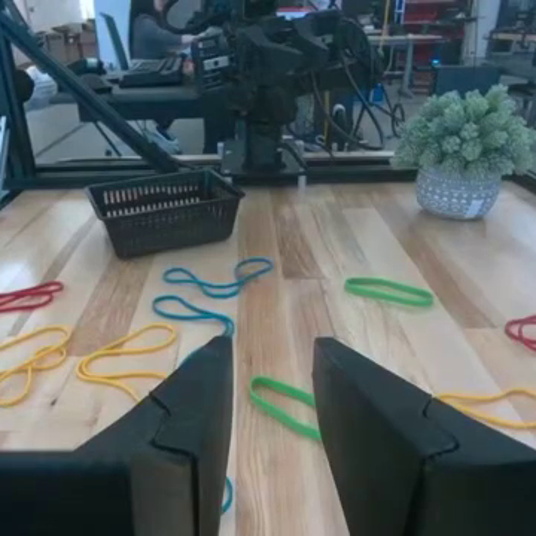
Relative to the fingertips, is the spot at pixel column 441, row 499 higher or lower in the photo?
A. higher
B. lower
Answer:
B
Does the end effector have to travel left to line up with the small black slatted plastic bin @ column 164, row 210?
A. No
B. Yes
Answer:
B
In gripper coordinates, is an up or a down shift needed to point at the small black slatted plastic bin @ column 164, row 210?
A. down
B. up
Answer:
A
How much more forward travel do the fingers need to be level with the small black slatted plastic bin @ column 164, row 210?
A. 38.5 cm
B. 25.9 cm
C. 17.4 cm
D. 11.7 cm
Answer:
A
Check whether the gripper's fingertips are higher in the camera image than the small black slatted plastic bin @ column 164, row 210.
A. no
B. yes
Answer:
A
